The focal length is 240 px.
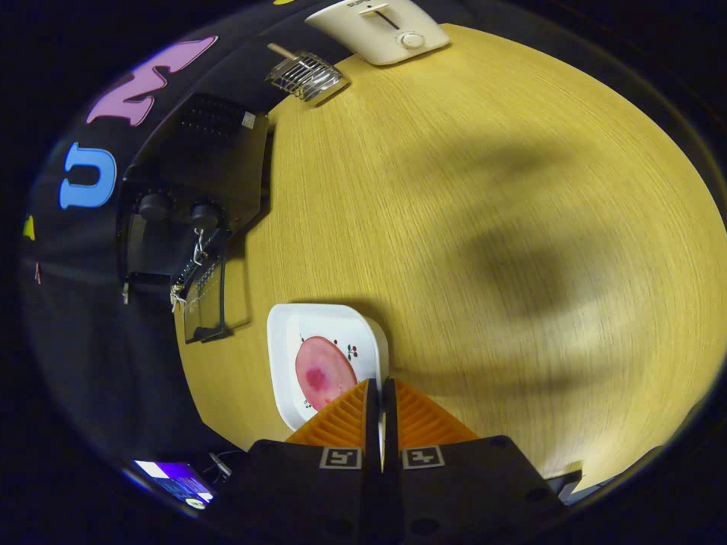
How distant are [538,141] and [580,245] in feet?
0.324

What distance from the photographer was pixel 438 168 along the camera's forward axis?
165 millimetres

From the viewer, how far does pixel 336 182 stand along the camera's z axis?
0.225 meters

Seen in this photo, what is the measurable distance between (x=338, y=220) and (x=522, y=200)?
15.3 cm

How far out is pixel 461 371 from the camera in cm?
14.1

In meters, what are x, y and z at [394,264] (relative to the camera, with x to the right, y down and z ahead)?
(0.022, -0.007, 0.179)

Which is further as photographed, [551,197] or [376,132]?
[376,132]

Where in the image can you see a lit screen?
[177,481]

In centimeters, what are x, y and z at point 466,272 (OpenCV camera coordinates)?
(6.6, 0.0, 14.8)

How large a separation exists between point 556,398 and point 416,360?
0.356ft

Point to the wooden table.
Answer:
(499, 227)

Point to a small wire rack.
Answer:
(306, 76)

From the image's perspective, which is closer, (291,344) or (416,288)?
(416,288)

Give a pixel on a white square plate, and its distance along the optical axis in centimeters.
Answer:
[287,341], 22.4 centimeters

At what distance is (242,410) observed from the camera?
1.038 ft

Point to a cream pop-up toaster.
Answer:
(382, 30)

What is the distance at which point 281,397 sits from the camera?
0.677 ft

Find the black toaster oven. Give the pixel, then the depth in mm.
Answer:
(204, 159), 237 mm

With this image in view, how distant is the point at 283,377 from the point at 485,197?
0.254 m

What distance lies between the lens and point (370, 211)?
19.6 cm

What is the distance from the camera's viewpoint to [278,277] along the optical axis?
10.18 inches

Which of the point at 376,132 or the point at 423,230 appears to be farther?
the point at 376,132

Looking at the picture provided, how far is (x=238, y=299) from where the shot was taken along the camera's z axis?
0.318 meters
